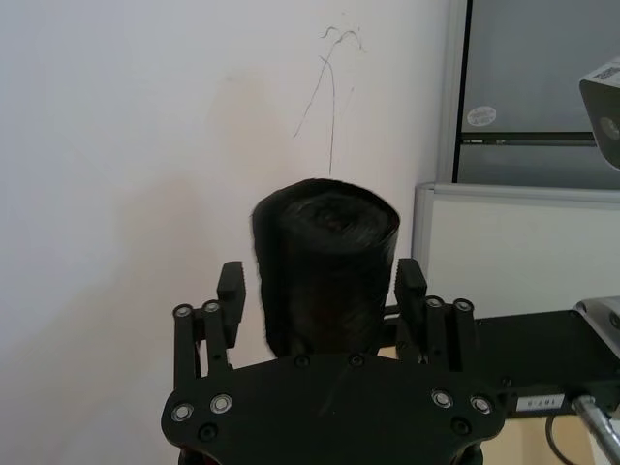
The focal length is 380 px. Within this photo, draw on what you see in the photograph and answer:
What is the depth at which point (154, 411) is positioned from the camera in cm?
21.0

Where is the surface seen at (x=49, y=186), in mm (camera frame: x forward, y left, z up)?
(148, 102, 19)

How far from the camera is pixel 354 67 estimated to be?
408 millimetres

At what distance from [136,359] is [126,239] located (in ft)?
0.210

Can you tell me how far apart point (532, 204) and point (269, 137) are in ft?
2.101

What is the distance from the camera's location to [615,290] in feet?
2.293

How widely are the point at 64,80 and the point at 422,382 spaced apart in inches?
6.63

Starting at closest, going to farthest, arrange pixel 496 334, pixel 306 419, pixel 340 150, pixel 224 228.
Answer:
pixel 306 419 → pixel 496 334 → pixel 224 228 → pixel 340 150

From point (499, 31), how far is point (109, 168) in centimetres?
109.1

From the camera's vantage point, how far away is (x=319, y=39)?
0.329 meters

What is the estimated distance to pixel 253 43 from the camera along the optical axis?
0.815ft

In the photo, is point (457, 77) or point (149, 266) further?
point (457, 77)

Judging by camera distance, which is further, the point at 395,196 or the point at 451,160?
the point at 451,160

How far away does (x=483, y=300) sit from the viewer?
31.36 inches

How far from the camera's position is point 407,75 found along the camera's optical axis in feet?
2.027

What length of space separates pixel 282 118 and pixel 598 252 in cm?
70.0

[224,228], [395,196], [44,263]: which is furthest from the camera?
[395,196]

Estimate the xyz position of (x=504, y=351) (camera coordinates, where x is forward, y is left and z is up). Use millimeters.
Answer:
(174, -90, -54)

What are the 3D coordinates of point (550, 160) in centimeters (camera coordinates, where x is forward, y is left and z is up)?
(97.3, -62.2, 19.0)

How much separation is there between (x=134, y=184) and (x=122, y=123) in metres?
0.028

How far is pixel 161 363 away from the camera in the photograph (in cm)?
21.2

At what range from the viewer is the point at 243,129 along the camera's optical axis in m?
0.252

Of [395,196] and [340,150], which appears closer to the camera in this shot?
[340,150]
